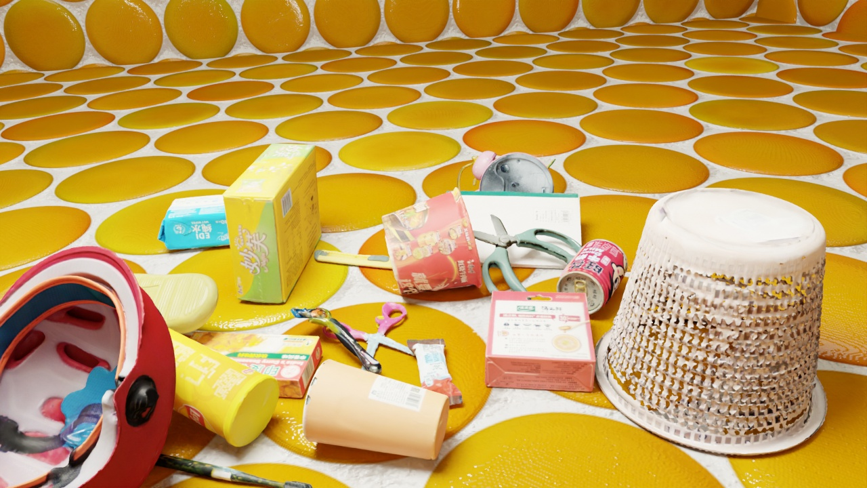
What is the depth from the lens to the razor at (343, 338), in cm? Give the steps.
Opposite edges: (294, 308), (381, 373)
Physical span across the view ≈ 12.3 cm
Span in the image = √((381 - 294)² + (373 - 308)²) = 109 px
Focal length ≈ 620 px
Depth = focal length · physical span / span in the image = 620 · 12.3 / 109 = 70.0 cm
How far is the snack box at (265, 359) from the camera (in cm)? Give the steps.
Opposite edges: (189, 336), (320, 343)
Physical span across the view ≈ 14.6 cm
Span in the image = √((320 - 189)² + (343 - 336)²) = 131 px
Depth = focal length · physical span / span in the image = 620 · 14.6 / 131 = 69.1 cm
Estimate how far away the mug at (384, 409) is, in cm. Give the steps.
Opposite edges: (305, 397), (445, 431)
Physical span across the view ≈ 13.5 cm
Span in the image = √((445 - 305)² + (431 - 397)²) = 144 px
Depth = focal length · physical span / span in the image = 620 · 13.5 / 144 = 58.1 cm
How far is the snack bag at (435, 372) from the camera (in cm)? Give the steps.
Opposite edges: (429, 339), (451, 406)
Physical span across the view ≈ 7.6 cm
Span in the image = √((451 - 429)² + (406 - 339)²) = 71 px
Depth = focal length · physical span / span in the image = 620 · 7.6 / 71 = 66.4 cm
